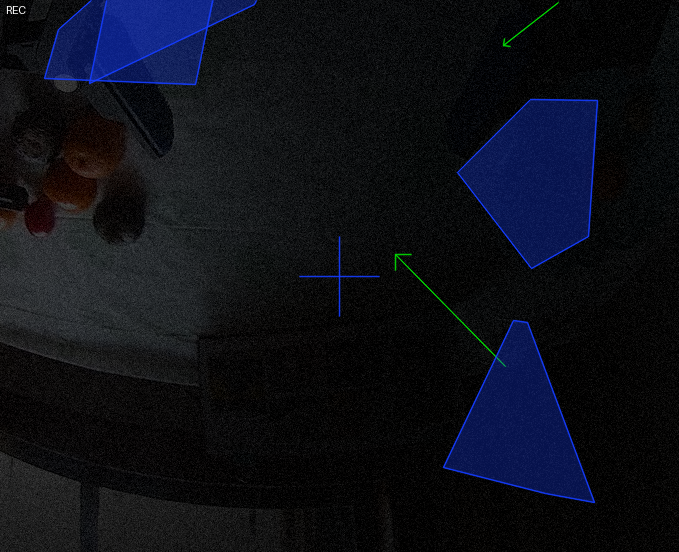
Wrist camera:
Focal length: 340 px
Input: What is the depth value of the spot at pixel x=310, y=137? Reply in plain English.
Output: Maybe 185 millimetres.
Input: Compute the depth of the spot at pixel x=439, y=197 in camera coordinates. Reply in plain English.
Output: 233 millimetres from the camera.
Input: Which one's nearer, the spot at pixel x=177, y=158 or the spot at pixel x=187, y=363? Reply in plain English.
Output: The spot at pixel x=177, y=158, it seems.
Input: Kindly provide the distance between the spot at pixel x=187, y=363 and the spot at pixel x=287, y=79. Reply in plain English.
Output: I get 395 millimetres.
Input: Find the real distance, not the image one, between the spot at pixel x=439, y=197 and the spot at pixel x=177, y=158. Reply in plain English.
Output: About 178 millimetres apart.
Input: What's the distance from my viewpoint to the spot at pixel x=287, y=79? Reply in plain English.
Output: Roughly 154 millimetres.
